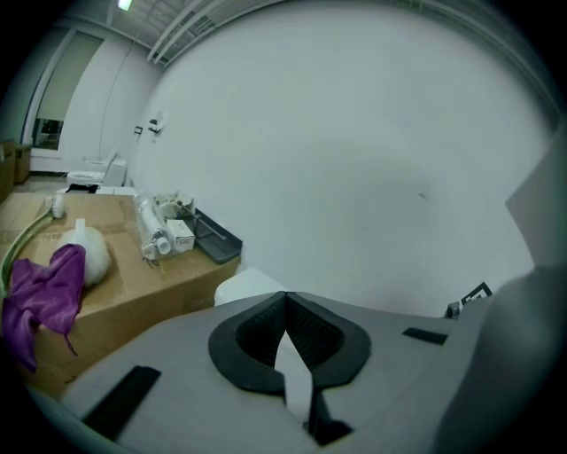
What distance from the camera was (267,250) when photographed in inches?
15.72

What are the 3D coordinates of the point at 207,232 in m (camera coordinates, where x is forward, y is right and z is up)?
(0.454, -0.278, -0.023)

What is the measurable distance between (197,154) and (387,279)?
852 millimetres

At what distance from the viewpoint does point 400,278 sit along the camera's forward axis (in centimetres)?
26.1

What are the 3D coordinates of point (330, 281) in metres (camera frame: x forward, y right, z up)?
(0.333, 0.125, -0.148)

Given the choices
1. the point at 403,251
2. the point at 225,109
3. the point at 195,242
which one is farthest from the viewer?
the point at 225,109

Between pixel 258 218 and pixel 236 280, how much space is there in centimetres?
21.2

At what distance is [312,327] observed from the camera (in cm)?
6.8

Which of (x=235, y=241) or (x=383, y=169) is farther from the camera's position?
(x=235, y=241)

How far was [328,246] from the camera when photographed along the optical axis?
1.087 ft

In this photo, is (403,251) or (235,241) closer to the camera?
(403,251)

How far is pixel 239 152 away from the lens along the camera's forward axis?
1.381 ft

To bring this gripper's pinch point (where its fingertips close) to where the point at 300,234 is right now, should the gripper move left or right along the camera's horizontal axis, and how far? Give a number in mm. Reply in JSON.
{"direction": "right", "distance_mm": 39}

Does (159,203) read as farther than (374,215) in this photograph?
Yes

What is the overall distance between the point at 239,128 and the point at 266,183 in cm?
26.2

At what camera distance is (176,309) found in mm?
253

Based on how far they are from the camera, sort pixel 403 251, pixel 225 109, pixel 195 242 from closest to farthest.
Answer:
pixel 403 251 → pixel 195 242 → pixel 225 109

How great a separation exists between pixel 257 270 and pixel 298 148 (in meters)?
0.34

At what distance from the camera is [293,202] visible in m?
0.36

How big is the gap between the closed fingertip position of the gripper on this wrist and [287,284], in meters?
0.30

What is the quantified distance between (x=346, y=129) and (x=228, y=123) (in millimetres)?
447

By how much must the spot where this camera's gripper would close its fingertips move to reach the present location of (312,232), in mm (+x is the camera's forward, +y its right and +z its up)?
(235, 67, 37)

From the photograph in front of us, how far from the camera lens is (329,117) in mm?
304

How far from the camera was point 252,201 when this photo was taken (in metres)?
0.41

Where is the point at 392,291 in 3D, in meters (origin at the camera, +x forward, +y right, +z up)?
(0.269, 0.282, -0.168)

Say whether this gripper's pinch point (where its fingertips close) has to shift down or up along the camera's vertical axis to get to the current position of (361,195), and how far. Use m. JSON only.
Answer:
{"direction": "up", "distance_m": 0.128}

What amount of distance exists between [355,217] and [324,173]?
13.6cm
